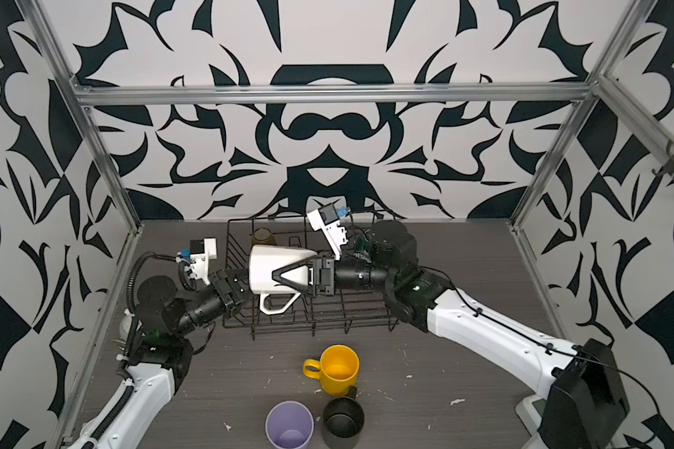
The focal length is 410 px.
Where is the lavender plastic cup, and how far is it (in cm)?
(290, 424), 73.5 cm
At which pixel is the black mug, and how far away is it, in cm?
(343, 418), 85.4 cm
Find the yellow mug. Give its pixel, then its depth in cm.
(337, 368), 91.8 cm
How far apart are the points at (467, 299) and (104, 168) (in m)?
0.989
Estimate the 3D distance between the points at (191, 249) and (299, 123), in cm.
49.3
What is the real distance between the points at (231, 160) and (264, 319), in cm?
46.0
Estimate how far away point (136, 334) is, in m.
0.625
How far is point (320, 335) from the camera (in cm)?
99.1
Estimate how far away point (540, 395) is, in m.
0.486
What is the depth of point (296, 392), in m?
0.900
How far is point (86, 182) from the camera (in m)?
1.044
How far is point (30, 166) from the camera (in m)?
0.831
